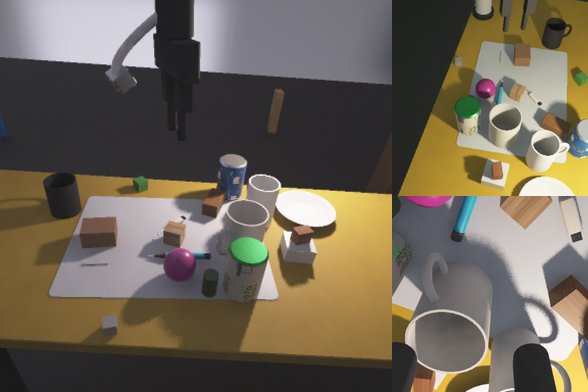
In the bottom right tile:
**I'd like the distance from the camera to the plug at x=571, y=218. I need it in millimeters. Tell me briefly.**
From the viewpoint of this photo, the plug at x=571, y=218 is 366 millimeters away.

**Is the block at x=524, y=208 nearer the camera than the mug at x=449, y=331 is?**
Yes.

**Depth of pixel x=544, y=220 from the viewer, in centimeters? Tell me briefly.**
Relative to the camera, pixel x=544, y=220 sits at a depth of 37.8 centimeters.

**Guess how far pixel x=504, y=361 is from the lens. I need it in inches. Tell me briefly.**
Pixel x=504, y=361 has a depth from the camera of 16.2 inches.

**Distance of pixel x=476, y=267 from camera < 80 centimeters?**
Yes.

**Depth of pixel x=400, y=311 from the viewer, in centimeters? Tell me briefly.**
The distance from the camera to pixel x=400, y=311 is 46.2 centimeters.

